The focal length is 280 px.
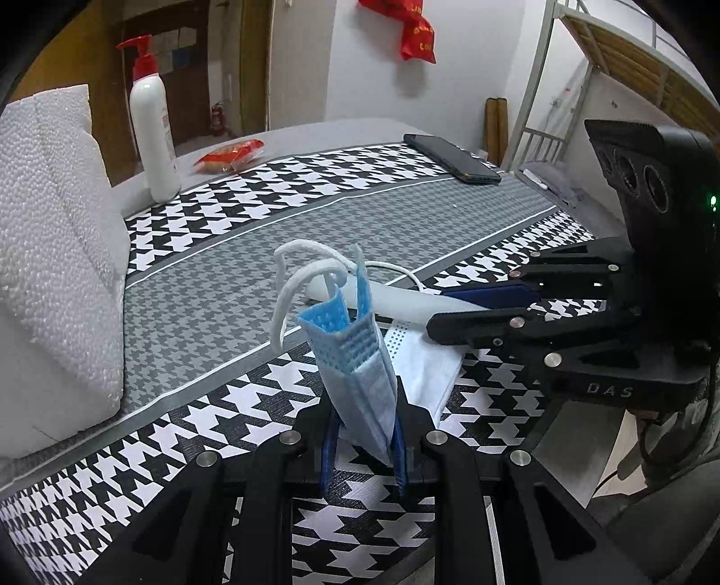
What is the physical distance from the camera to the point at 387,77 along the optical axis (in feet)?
3.399

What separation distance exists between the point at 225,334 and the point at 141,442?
8.0 cm

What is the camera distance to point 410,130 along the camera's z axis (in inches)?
17.76

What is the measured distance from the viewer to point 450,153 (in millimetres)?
342

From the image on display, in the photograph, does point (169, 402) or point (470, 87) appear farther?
point (470, 87)

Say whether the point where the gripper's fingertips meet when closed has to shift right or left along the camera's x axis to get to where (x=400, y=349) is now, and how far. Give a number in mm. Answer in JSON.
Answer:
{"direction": "right", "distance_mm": 21}

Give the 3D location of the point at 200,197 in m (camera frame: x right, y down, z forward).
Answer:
(-0.167, -0.119, 0.233)

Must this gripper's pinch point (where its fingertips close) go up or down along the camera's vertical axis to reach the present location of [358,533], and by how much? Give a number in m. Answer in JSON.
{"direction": "down", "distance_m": 0.058}

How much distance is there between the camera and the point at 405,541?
3.47 inches

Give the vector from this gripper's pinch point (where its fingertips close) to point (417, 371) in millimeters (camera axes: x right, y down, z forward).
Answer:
(29, -4, 8)

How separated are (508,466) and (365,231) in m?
0.188

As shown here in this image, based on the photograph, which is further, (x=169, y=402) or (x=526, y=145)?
(x=526, y=145)

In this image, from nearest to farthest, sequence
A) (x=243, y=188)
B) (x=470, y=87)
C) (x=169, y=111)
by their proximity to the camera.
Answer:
(x=243, y=188) → (x=470, y=87) → (x=169, y=111)

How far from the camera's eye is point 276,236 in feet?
0.651

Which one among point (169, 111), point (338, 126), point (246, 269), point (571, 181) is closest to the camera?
point (246, 269)

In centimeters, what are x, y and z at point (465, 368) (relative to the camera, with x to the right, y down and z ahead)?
(5.8, 3.1, 14.6)

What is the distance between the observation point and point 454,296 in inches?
6.10

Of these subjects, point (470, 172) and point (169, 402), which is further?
point (470, 172)

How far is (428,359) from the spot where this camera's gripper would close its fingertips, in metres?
0.039

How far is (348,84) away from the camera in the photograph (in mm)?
986

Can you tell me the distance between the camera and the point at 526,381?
0.468 ft

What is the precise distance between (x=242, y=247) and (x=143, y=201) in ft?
0.630

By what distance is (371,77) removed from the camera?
39.44 inches

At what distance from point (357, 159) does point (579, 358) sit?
0.322 meters

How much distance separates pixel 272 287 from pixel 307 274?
0.298ft

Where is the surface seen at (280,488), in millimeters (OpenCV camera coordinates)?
(-21, 45, 58)

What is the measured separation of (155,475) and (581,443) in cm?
23.8
